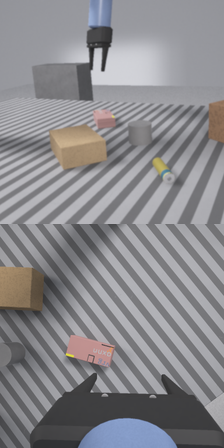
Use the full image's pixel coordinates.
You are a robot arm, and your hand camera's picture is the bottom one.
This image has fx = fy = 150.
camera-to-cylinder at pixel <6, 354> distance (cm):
26.7
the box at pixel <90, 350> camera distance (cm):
25.9
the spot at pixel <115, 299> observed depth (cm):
27.3
